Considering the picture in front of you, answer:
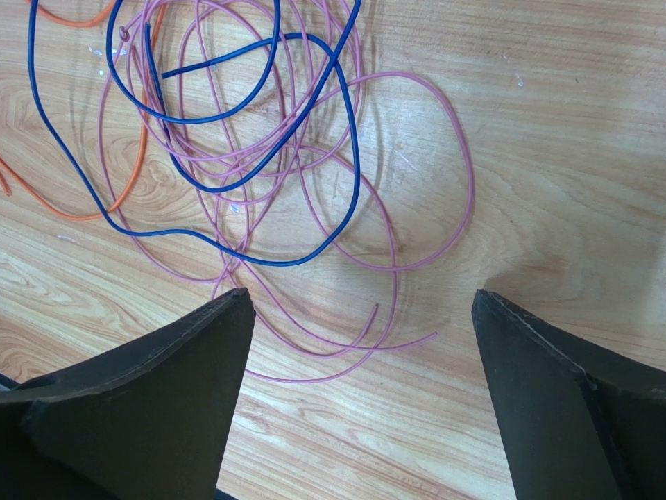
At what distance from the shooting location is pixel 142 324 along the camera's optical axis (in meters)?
0.23

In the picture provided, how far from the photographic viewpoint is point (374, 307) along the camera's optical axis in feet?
0.55

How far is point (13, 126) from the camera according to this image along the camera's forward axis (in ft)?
0.76

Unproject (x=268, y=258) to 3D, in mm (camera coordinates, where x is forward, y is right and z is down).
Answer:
(185, -26, 3)

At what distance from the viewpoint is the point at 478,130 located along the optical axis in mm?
133

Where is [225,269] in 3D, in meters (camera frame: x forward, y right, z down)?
(0.196, -0.045, 0.008)

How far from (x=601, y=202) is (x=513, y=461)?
0.251 feet

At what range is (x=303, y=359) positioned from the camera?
0.629 feet

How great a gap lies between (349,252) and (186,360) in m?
0.08

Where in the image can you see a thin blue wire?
[355,148]

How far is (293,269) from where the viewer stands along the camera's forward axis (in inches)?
7.11

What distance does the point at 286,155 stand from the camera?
167 mm

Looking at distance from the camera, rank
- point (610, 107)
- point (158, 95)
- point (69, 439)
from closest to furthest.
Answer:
point (69, 439) → point (610, 107) → point (158, 95)

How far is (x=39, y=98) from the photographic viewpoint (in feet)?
0.71

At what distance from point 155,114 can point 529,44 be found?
0.451 ft

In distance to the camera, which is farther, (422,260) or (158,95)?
(158,95)

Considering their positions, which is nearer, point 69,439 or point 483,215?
point 69,439
